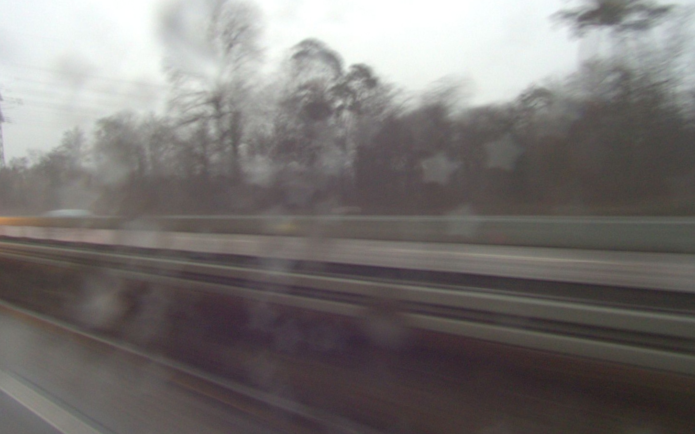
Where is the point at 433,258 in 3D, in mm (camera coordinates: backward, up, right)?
(-3979, -327, 687)

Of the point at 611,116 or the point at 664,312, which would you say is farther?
the point at 611,116

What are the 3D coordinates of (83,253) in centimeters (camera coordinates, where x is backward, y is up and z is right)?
(-693, -53, -400)

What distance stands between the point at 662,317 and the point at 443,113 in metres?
38.0

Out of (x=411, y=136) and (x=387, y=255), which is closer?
(x=387, y=255)

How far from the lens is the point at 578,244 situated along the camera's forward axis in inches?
122

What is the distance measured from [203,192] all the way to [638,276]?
1984 inches

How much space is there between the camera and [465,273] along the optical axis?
428 cm

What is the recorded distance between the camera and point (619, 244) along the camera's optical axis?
304cm

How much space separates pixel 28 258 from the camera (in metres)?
8.24

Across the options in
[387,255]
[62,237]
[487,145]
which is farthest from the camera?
[487,145]

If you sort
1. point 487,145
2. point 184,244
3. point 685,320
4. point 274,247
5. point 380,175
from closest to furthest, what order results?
point 685,320 → point 380,175 → point 274,247 → point 184,244 → point 487,145

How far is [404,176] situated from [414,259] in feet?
2.38

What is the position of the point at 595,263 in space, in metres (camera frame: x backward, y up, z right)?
(-3.07, -0.27, 1.50)

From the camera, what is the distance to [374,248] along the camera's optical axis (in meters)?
4.26

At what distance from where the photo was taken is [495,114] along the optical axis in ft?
138

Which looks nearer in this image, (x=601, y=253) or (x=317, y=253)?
(x=601, y=253)

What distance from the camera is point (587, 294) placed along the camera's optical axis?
3372mm

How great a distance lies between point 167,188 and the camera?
1930 inches

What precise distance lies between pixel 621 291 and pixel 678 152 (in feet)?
3.20

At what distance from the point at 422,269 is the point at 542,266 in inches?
45.3

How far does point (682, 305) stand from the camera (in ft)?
10.1

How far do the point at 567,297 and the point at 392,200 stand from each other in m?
1.44
